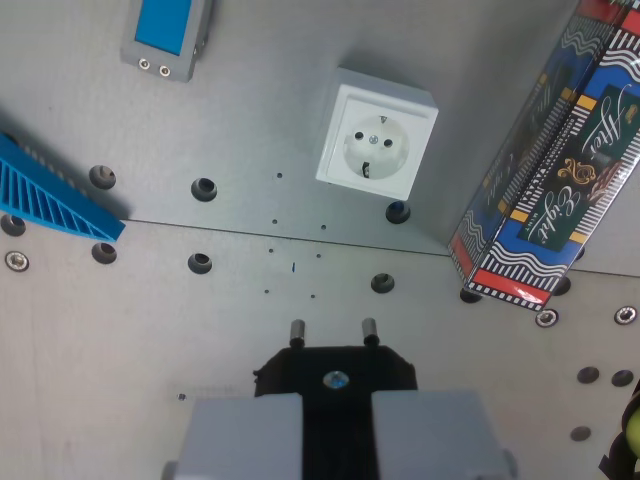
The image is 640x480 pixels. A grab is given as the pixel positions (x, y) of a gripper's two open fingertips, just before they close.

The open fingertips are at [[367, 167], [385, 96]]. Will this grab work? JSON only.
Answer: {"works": false, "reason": "too_narrow"}

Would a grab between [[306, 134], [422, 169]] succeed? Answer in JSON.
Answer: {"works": true}

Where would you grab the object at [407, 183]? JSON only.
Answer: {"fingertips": [[309, 116], [433, 147]]}

